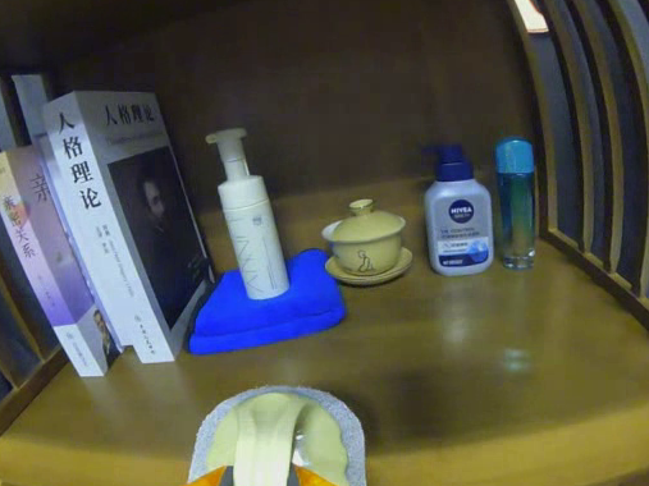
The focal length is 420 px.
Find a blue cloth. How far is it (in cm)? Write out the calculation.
Position in the image: (237, 324)
Edge pixels: (195, 323), (337, 284)
Size in pixels = √((337 - 195)² + (323 - 284)²) = 147 px
Actual size ≈ 13.1 cm
Depth = focal length · actual size / size in pixels = 420 · 13.1 / 147 = 37.4 cm
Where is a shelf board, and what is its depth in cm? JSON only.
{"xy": [521, 400], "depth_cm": 21.6}
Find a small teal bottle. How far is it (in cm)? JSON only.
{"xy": [516, 164], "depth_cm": 30.7}
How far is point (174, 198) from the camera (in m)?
0.41
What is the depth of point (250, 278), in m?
0.39
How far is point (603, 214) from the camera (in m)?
0.26
